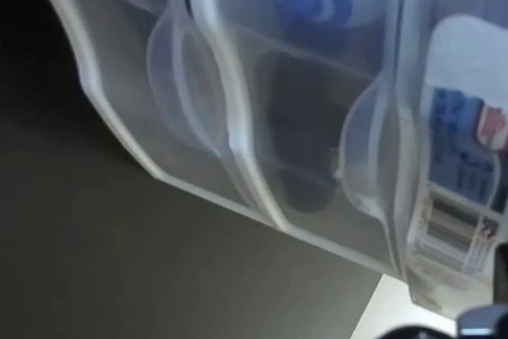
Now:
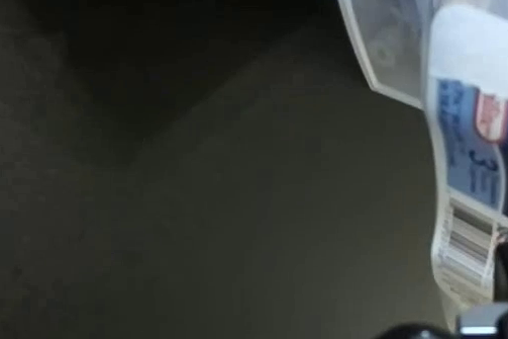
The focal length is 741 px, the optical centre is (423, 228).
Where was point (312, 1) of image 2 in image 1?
[36, 89]
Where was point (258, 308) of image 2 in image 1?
out of view
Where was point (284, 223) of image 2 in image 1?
out of view
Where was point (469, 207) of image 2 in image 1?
moved
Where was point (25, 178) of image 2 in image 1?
out of view
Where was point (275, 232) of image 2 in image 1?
out of view
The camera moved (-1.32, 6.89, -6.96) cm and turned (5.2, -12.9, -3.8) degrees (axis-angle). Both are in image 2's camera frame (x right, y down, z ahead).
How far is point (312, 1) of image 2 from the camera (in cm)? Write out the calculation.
In image 1: (36, 89)
Lens distortion: small
Corrected for the turn = (36, 89) rotated by (-5.2, 12.9, 3.8) degrees = (239, 149)
Disparity in y = 149 - 1 = 148 px
Pixels from centre = 149 - 228 = -79 px
Depth = (focal length × move down - pixels from centre × move ahead) / disparity = (741 × 6.89 - (-79) × (-6.96)) / 148 = (5105.49 - 549.84) / 148 = 4555.65 / 148 = 30.8 cm
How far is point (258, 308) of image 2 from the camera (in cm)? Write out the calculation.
In image 1: out of view, so can't triangulate
Estimated depth ≈ 36.5 cm
